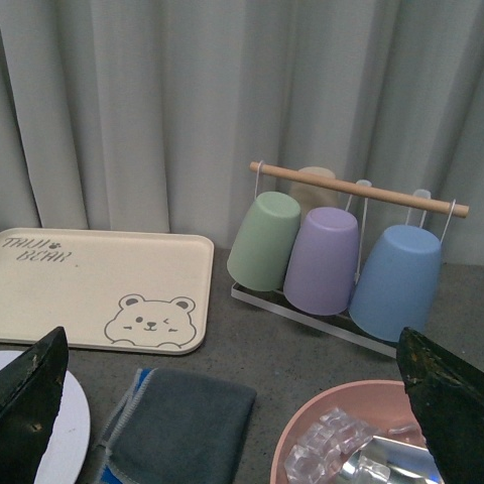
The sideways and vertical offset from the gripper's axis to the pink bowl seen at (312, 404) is 3.2 in right and 7.1 in down.
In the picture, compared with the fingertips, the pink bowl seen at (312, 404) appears lower.
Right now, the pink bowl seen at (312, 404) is 9.1 in from the gripper tips.
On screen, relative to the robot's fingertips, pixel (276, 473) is lower.
